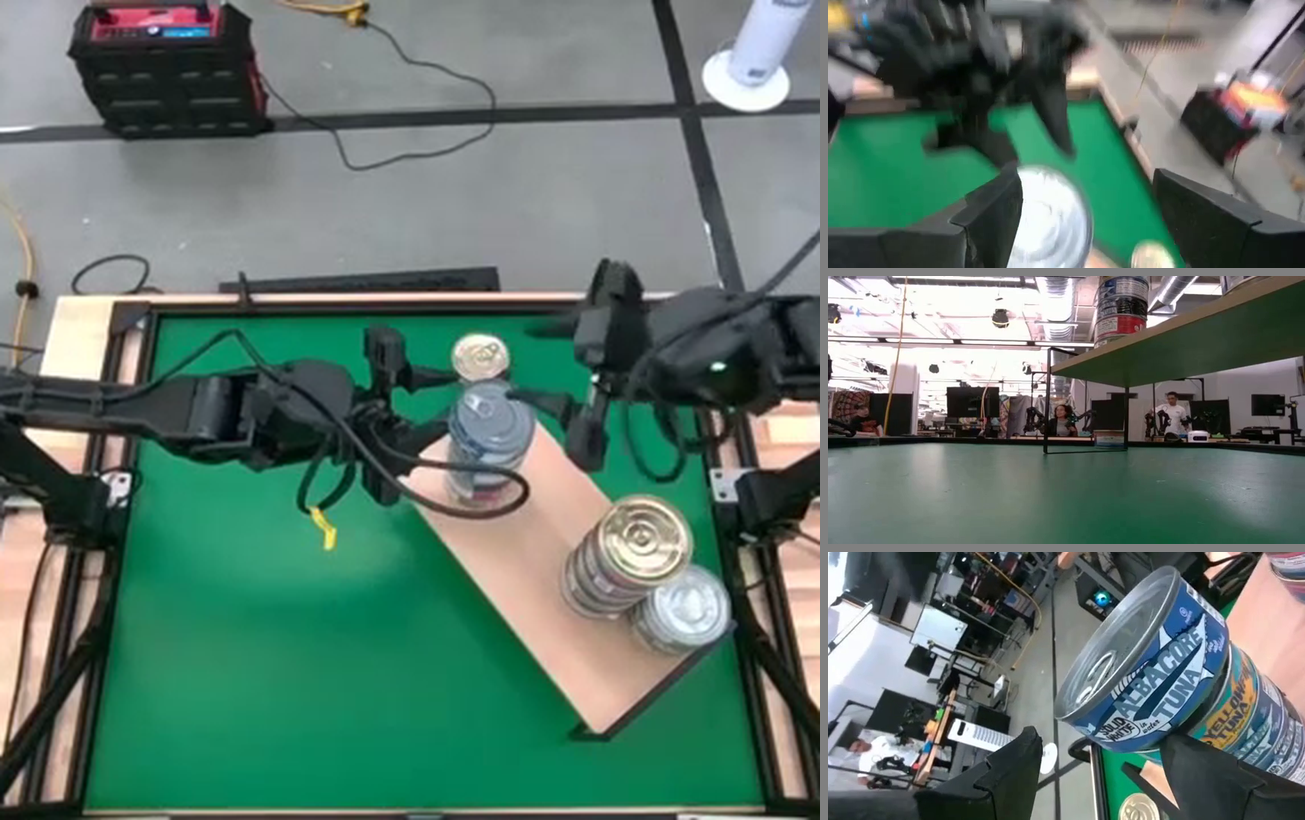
- Please find the distance between the blue-labelled albacore tuna tin @ (x=1145, y=681) and the gripper's fingertips.
- about 32mm
